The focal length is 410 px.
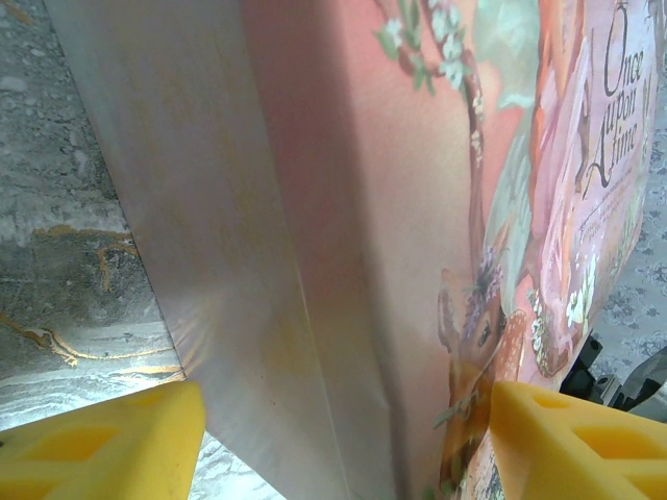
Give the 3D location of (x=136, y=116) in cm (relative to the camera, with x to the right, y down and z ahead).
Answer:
(-3.9, -2.6, 7.8)

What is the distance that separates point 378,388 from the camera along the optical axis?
59mm

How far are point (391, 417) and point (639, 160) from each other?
0.187 m

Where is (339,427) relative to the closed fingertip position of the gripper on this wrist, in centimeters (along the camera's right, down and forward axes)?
(-0.1, -0.5, -2.3)

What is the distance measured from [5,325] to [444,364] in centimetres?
9.7

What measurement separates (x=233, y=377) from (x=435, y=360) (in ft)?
0.169

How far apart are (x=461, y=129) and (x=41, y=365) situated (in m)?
0.109

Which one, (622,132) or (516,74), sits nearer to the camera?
(516,74)

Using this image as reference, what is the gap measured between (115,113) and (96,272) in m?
0.043

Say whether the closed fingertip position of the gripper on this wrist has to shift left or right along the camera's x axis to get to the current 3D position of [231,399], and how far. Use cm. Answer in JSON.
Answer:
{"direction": "left", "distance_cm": 2.9}

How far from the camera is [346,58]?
0.142 ft

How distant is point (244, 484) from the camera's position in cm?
15.6

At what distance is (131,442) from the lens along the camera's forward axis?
0.214ft

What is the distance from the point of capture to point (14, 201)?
0.090 m

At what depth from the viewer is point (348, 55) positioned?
0.142 feet

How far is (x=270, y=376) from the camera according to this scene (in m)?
0.081

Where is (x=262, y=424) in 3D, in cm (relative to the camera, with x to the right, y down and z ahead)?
(-1.8, 4.1, 9.6)

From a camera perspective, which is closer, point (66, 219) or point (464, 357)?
point (464, 357)

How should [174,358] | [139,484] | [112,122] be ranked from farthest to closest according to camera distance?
[174,358] > [112,122] > [139,484]

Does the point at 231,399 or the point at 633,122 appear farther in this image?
the point at 633,122

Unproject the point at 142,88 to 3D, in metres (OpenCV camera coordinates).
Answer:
(-0.035, -0.029, 0.072)

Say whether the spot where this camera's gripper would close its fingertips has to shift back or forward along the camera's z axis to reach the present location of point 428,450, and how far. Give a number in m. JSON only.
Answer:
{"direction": "back", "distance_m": 0.023}

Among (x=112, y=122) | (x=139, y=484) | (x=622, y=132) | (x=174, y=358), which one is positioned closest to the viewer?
(x=139, y=484)

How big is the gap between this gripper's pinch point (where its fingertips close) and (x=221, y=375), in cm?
3.2

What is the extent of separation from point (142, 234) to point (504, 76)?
0.089 m

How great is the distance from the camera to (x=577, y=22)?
93 mm

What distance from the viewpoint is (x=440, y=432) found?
0.235 feet
